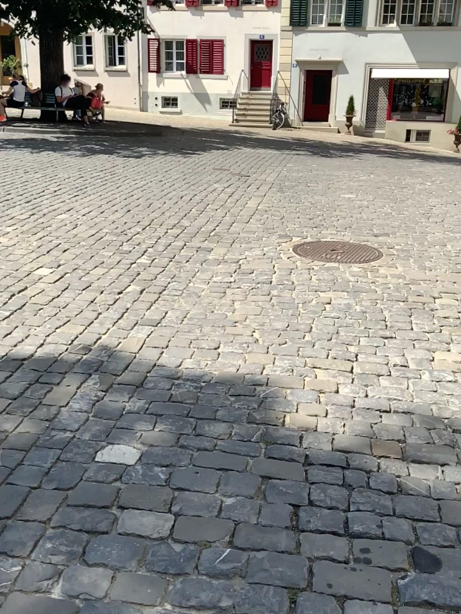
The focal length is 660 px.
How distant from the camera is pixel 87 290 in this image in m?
4.53

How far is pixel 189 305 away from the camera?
429 cm

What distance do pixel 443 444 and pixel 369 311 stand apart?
5.21ft

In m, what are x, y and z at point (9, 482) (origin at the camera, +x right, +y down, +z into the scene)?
(-0.81, 0.64, 2.42)

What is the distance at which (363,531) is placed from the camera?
2215mm

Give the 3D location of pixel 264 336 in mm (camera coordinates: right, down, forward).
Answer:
(195, 172, 3827)

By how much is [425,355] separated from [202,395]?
1.34m

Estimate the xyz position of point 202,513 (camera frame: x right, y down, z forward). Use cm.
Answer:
(-10, 72, 228)

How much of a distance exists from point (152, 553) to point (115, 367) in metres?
1.42

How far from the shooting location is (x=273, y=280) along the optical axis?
4.81 m

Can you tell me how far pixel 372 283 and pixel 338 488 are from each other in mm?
2548

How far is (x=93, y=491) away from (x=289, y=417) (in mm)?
956

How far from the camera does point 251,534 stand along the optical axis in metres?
2.18

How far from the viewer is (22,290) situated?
4489mm

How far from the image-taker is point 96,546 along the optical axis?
211 cm

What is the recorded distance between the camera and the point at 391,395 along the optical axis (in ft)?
10.5

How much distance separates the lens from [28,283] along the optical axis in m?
4.61
